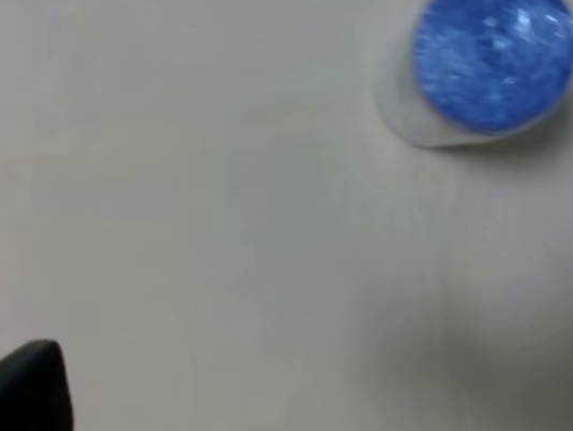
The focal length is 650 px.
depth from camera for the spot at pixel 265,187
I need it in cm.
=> 34.0
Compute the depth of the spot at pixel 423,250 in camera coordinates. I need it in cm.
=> 33.8
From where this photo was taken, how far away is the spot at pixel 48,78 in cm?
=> 34.0
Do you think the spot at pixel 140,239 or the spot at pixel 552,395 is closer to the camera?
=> spot at pixel 552,395
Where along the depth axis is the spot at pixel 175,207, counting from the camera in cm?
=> 33.9
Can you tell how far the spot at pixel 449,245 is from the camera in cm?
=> 33.8
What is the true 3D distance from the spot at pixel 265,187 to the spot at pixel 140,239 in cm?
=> 6.9
